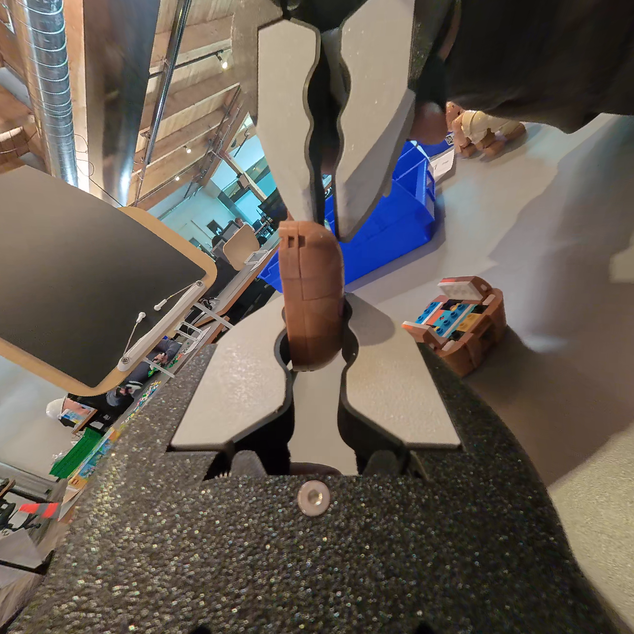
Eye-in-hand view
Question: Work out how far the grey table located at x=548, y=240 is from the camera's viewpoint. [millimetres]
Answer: It's roughly 226 millimetres from the lens.

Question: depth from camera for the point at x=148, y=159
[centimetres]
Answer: It's 478.9 centimetres away.

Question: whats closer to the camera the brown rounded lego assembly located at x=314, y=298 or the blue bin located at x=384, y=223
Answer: It's the brown rounded lego assembly.

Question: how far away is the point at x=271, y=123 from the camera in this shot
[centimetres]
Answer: Estimated at 10.9 centimetres.

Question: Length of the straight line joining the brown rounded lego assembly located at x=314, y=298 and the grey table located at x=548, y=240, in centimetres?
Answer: About 24.6 centimetres apart.

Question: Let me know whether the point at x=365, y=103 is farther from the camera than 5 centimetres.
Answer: yes

